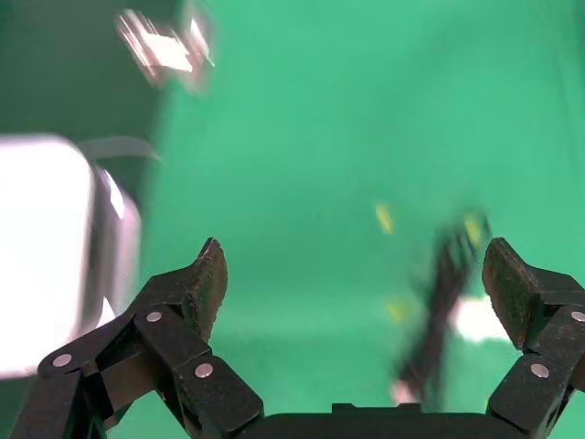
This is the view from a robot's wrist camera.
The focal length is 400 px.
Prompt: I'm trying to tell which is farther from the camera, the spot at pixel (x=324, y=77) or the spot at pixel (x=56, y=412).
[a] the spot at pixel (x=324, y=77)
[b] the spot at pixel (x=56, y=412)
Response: a

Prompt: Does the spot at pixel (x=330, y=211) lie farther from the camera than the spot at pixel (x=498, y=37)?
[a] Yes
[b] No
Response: b

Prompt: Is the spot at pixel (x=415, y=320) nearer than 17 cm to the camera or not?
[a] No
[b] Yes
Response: a

